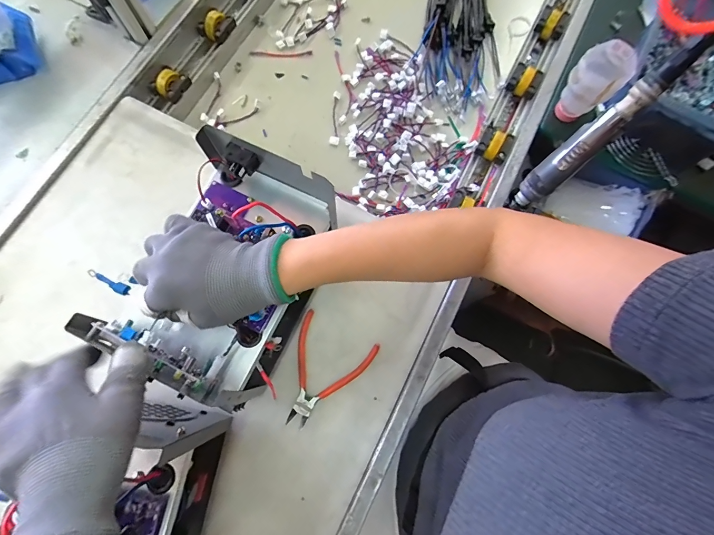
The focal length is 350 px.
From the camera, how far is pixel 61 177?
20.83 inches

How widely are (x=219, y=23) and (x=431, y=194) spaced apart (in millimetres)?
496

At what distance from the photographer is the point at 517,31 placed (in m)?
0.706

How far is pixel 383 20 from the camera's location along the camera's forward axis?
28.20 inches

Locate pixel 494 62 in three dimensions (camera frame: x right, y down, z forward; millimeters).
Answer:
(272, -406, 694)

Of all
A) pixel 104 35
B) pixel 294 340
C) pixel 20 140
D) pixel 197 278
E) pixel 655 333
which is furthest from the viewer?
pixel 104 35

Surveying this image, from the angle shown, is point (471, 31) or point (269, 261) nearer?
point (269, 261)

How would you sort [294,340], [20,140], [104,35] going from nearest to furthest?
[294,340] < [20,140] < [104,35]

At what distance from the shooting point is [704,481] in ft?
0.539

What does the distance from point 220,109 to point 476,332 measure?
61.6 centimetres

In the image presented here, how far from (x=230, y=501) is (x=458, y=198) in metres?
0.530

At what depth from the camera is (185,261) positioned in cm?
29.1

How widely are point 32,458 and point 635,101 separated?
0.618 m

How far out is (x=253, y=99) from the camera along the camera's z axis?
66.2 cm

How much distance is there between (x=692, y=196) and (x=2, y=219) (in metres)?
1.039

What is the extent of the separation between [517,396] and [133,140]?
2.181 ft

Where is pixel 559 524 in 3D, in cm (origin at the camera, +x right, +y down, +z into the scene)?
(11.4, 14.4, 19.6)

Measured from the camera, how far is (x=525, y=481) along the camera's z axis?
0.714 ft

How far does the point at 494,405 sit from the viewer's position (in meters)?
0.420

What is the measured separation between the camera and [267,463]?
0.444 m

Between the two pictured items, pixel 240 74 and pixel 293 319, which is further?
pixel 240 74

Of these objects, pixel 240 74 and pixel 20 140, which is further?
pixel 240 74

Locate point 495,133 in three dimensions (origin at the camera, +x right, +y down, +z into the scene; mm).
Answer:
(236, -229, 597)
